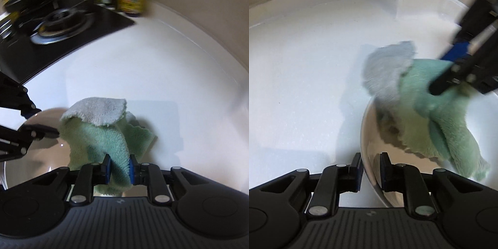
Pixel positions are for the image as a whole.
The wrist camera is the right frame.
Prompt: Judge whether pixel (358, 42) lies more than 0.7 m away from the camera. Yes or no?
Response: no

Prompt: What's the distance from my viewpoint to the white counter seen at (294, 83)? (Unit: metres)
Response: roughly 0.256 m

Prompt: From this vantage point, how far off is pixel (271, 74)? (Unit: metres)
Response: roughly 0.264 m

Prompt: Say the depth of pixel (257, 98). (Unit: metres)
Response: roughly 0.239 m

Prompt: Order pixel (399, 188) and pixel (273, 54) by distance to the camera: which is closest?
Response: pixel (399, 188)

